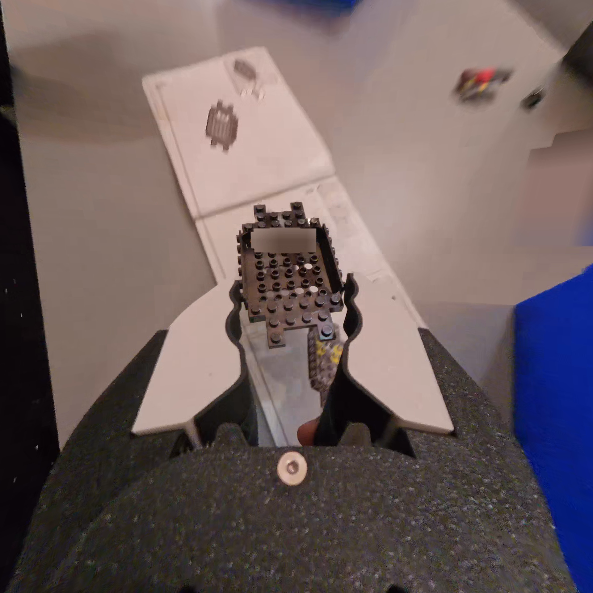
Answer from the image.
measured depth of the open white instruction booklet seen at (244, 166) (millimetres)	221
closest between the spot at pixel (416, 339) and the black studded brick assembly seen at (288, 276)	spot at pixel (416, 339)
the spot at pixel (330, 10) range from camera (millimetres)	293
